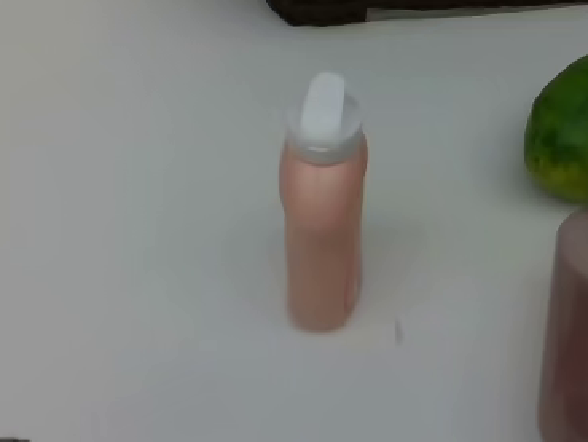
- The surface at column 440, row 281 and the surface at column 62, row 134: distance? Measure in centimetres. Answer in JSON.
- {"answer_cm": 20.4}
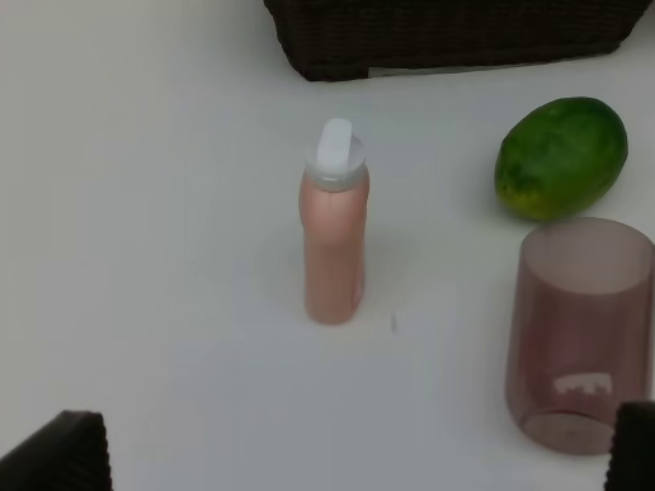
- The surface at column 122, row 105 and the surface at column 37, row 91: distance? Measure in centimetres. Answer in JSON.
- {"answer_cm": 6.3}
